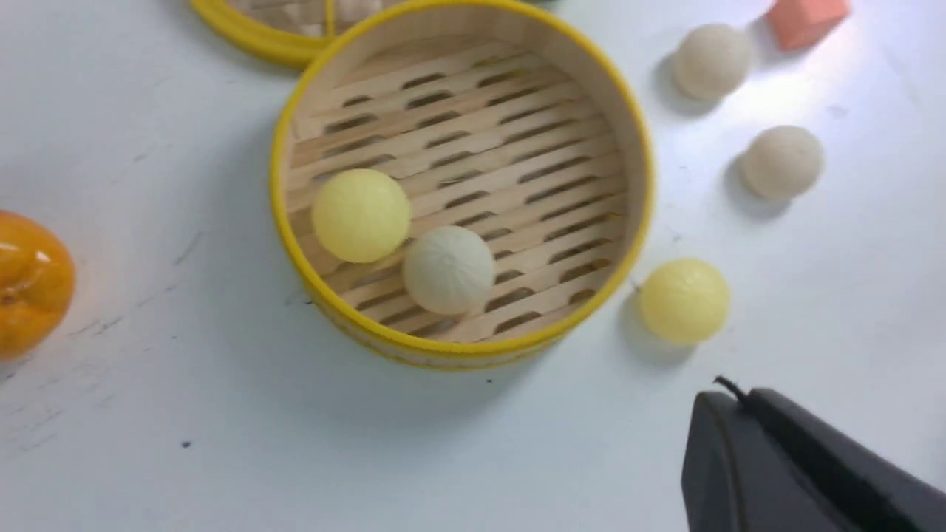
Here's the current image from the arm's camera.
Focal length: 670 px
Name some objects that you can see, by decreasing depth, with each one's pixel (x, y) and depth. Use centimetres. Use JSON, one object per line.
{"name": "white round dumpling", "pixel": [712, 61], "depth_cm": 45.0}
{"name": "white round dumpling", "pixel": [783, 162], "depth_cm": 43.6}
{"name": "yellow bamboo steamer basket", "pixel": [500, 120], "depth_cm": 43.3}
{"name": "yellow round dumpling", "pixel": [684, 302], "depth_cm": 40.1}
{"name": "yellow round dumpling", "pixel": [361, 216], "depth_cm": 36.8}
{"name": "white round dumpling", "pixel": [448, 270], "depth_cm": 36.4}
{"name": "orange pumpkin", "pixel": [38, 272], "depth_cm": 35.1}

